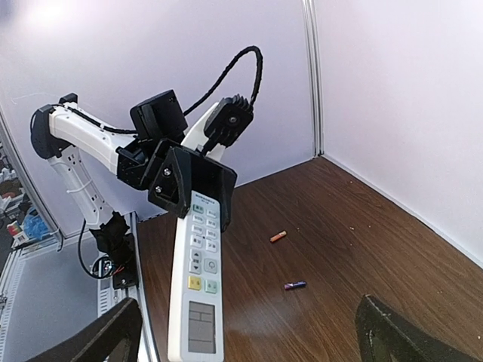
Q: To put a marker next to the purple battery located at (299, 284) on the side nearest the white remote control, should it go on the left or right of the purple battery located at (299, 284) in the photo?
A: Left.
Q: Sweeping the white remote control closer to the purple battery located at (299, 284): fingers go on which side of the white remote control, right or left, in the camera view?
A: Left.
